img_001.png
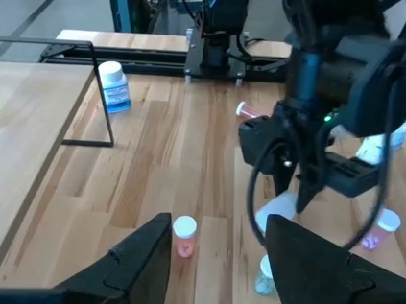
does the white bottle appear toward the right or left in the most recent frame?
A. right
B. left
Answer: B
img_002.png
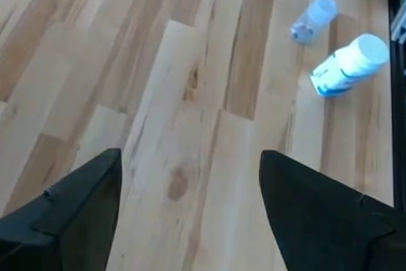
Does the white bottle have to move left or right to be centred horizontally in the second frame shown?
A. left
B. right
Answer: A
